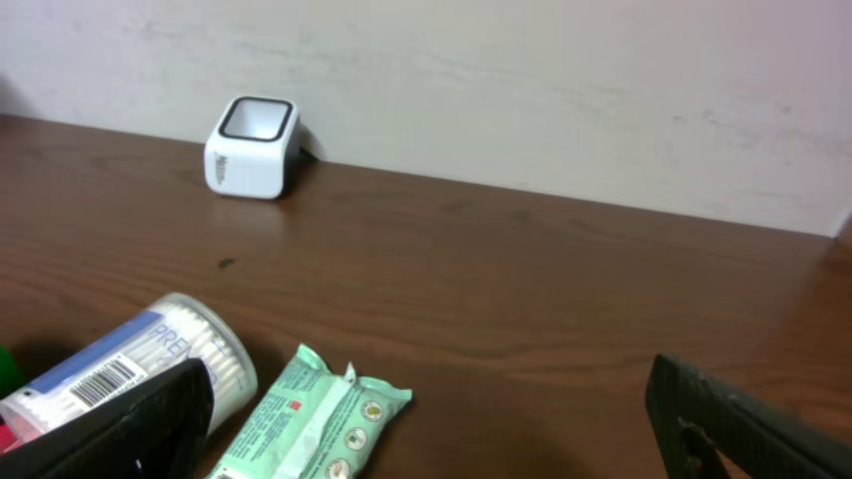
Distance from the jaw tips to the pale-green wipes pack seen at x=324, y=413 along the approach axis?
4.2 inches
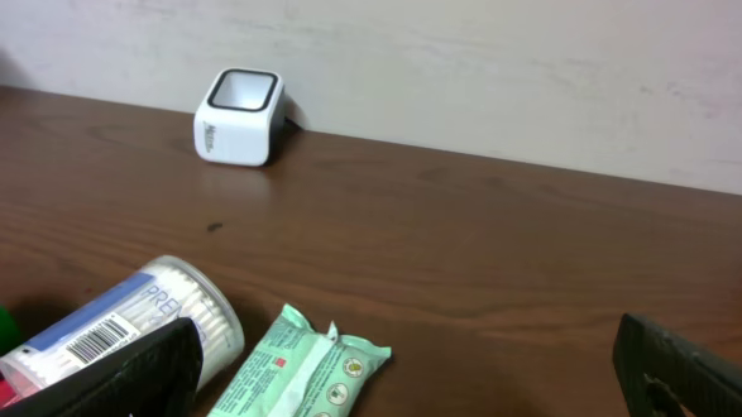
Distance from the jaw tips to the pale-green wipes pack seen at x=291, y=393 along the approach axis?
3.6 inches
